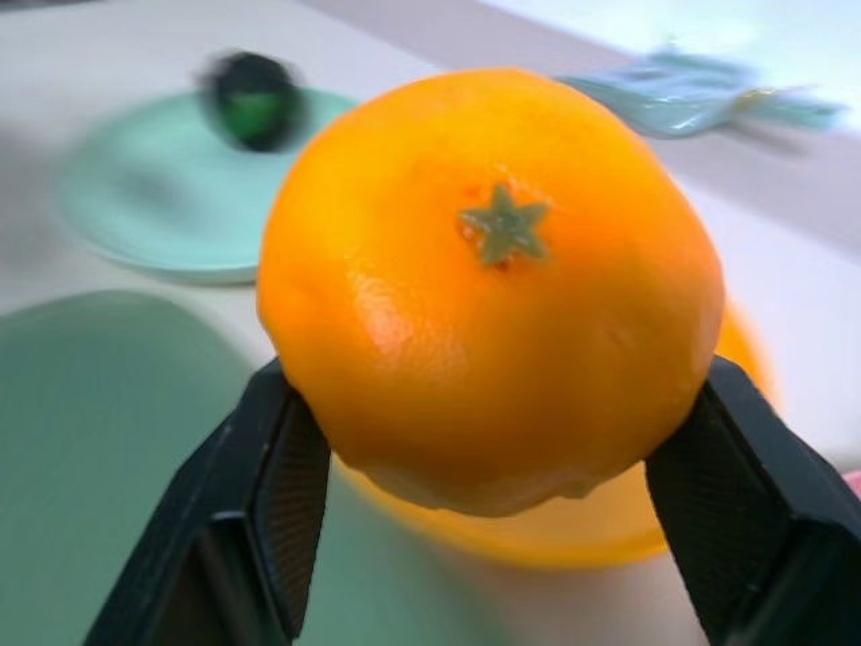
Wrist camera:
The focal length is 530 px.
### Tell me if the orange would slide into a 3.2 cm opening without touching the sides. (Y/N)
N

### Tell me how far into the scene the orange sits, measured from the camera. (Unit: cm) Just the number.
6.1

